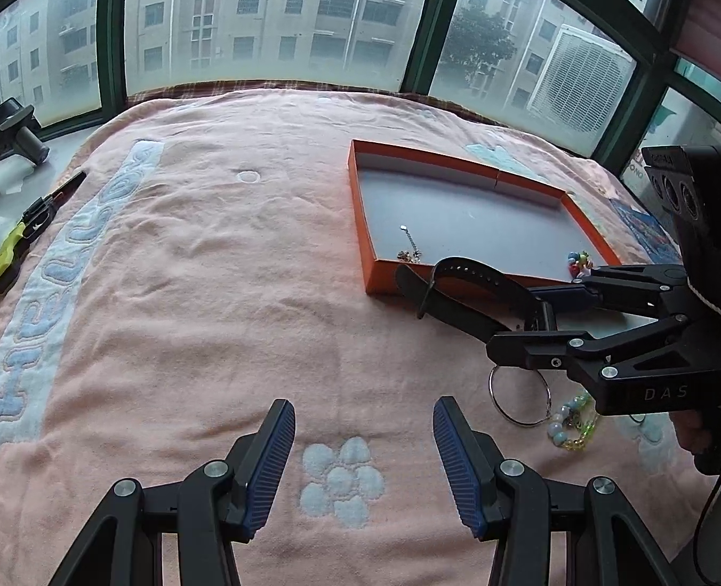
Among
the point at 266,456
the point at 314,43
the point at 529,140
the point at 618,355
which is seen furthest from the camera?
the point at 529,140

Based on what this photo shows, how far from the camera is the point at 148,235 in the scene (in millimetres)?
220

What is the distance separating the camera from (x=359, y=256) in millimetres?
241

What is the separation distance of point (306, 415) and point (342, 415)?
18 millimetres

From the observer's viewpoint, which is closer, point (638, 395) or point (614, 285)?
point (638, 395)

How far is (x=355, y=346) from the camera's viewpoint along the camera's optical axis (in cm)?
18.9

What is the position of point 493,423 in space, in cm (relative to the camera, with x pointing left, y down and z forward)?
(-7.8, 7.5, 16.9)

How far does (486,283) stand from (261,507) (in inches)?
6.71

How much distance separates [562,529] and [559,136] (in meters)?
0.925

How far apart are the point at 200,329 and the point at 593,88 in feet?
3.193

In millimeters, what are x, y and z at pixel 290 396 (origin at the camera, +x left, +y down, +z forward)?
(36, 53, 161)

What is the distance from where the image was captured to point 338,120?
431 millimetres

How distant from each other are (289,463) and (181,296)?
124 mm

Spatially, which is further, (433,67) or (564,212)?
(433,67)

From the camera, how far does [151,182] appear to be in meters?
0.268

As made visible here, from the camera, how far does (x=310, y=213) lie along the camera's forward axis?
267mm

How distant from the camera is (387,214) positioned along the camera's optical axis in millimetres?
284

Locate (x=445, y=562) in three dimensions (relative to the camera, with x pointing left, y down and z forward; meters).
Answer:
(-0.040, 0.125, 0.111)

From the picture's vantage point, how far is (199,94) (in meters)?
0.466

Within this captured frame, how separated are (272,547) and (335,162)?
1.133 feet

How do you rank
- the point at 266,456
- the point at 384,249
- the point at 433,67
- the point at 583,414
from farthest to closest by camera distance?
the point at 433,67 → the point at 384,249 → the point at 583,414 → the point at 266,456

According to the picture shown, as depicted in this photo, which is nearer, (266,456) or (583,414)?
(266,456)

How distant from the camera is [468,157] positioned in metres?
0.439
